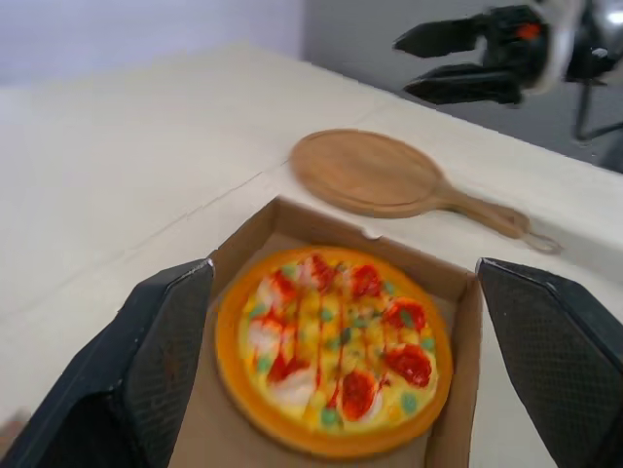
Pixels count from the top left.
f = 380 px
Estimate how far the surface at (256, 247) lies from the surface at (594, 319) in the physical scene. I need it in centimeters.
31.4 centimeters.
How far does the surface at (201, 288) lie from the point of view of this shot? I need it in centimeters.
9.1 centimeters.
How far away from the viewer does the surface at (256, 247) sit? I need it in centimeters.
36.2 centimeters.
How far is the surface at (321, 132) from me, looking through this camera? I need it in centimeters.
57.0 centimeters.
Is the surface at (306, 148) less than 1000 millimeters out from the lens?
Yes.
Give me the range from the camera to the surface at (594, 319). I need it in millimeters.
65 millimeters.
